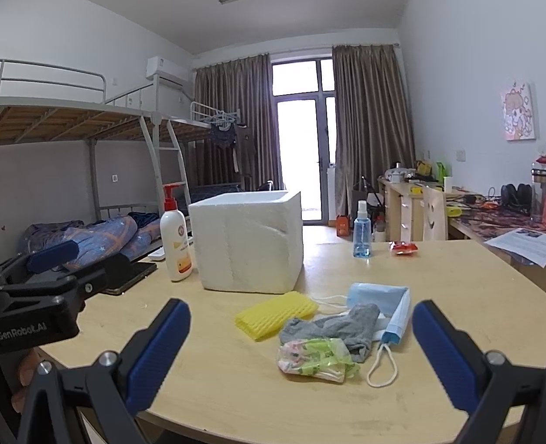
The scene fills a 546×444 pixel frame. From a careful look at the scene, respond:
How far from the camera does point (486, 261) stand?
451mm

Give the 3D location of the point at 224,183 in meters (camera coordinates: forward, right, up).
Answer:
(4.065, -0.755, 0.585)

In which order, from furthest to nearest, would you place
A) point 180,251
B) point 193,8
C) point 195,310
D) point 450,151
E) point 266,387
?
point 193,8 > point 450,151 > point 180,251 > point 195,310 > point 266,387

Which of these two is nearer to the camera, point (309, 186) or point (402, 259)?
point (402, 259)

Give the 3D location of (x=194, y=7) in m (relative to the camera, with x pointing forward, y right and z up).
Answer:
(2.507, -1.098, 2.736)

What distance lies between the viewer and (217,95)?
3939mm

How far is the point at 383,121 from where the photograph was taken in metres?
3.360

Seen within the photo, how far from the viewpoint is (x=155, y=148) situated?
199.7cm

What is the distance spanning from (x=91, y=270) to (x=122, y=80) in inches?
137.55

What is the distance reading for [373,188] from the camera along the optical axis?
10.755 ft

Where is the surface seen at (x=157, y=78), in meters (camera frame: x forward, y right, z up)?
(1.915, -1.030, 1.223)

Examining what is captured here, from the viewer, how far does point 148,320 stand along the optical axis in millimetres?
384

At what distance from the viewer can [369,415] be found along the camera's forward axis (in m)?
0.184

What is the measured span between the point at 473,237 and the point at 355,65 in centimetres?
355.0

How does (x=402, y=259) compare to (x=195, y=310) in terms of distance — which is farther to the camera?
(x=402, y=259)

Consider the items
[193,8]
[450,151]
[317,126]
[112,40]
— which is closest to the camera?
[450,151]

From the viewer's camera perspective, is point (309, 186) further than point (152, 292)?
Yes

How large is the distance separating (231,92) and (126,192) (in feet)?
7.360

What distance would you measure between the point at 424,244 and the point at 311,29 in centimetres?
405.7

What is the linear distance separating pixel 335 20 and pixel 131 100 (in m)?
3.004

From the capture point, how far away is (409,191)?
1.794 metres

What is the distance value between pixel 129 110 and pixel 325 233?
2.786 m

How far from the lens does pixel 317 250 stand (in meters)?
0.675
